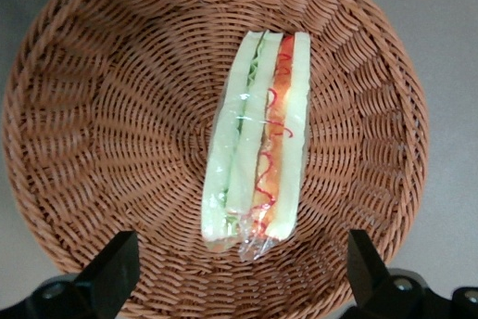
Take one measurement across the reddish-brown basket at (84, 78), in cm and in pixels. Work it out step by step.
Actual size: about 28.7 cm
Edge pixels: (43, 10), (391, 258)
Apparent size = sqrt((391 - 43)^2 + (258 - 10)^2) = 427 px
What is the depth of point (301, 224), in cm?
29.8
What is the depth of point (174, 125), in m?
0.284
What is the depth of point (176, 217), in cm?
29.9
